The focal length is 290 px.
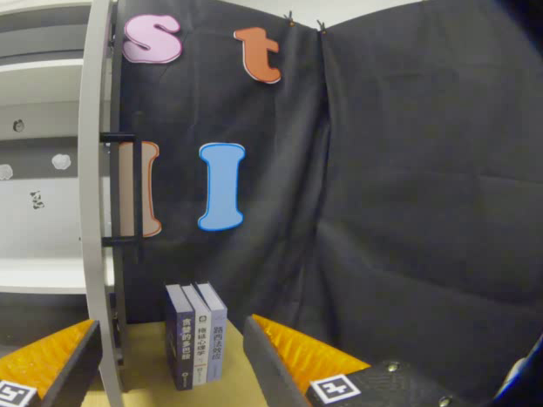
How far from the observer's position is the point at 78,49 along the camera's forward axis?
0.502 metres

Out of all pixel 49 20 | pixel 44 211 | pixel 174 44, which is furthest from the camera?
pixel 174 44

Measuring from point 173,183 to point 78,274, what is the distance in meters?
0.419

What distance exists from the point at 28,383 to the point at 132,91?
0.821 m

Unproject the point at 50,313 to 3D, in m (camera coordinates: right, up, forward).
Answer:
(-0.514, -0.321, 0.482)

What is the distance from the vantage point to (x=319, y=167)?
3.187ft

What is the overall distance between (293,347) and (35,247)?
700mm

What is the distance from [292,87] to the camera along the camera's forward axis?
2.957ft

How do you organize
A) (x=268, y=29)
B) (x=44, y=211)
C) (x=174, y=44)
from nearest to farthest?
(x=44, y=211) < (x=174, y=44) < (x=268, y=29)

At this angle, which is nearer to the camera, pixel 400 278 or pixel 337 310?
pixel 400 278

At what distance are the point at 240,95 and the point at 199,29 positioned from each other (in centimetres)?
30.5

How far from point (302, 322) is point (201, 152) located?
0.880 meters

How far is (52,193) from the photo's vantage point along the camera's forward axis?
51.7cm

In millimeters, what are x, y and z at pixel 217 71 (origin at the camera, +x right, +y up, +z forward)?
(-137, 474, 791)

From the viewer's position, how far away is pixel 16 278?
34.7 cm

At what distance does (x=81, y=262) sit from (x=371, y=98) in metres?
0.992

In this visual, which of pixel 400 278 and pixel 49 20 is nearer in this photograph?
pixel 49 20

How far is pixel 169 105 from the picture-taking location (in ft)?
2.405

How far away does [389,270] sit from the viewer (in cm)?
79.6

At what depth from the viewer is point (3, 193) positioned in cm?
44.3

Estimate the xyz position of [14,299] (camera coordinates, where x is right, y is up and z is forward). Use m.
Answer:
(-0.628, -0.295, 0.452)

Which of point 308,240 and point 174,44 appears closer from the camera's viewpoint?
point 174,44

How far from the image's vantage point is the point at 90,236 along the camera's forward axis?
0.167m
